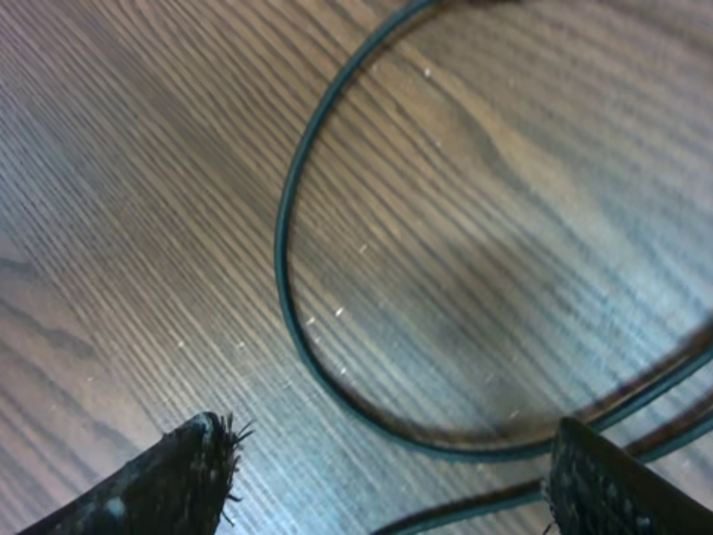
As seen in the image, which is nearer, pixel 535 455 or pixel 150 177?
pixel 535 455

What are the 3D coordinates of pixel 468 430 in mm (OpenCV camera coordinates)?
(35, 51, 148)

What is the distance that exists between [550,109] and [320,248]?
89mm

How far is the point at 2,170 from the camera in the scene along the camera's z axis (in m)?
0.22

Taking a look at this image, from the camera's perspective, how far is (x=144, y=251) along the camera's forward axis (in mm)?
191

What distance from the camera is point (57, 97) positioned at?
213mm

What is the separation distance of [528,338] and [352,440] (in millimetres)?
66

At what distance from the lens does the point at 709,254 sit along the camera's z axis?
0.13 meters

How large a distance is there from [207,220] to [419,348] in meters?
0.09

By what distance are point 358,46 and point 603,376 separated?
13.8 centimetres

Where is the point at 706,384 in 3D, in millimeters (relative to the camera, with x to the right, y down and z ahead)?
(100, 33, 129)

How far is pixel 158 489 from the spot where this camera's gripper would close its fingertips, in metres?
0.04

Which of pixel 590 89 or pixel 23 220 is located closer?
pixel 590 89

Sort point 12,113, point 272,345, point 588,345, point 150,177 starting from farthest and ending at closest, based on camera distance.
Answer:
point 12,113, point 150,177, point 272,345, point 588,345

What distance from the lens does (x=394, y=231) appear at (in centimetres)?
16.2

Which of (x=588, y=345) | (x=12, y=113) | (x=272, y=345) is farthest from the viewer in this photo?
(x=12, y=113)

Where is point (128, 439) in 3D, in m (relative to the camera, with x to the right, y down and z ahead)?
(-0.083, 0.063, 0.184)

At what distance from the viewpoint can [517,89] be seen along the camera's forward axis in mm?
154

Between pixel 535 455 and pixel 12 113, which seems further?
pixel 12 113

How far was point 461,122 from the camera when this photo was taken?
0.16 m

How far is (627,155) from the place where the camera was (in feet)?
0.47

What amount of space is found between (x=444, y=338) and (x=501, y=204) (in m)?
0.05

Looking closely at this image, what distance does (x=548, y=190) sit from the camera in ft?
0.48

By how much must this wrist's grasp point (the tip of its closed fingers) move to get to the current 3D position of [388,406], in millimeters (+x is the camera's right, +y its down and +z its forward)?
(3, 11, 61)

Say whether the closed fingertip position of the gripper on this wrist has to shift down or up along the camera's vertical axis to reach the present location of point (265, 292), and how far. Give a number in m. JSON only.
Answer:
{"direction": "up", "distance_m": 0.026}

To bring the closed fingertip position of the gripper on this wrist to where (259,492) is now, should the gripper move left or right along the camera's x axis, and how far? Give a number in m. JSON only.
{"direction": "left", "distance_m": 0.040}

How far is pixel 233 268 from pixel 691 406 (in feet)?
0.50
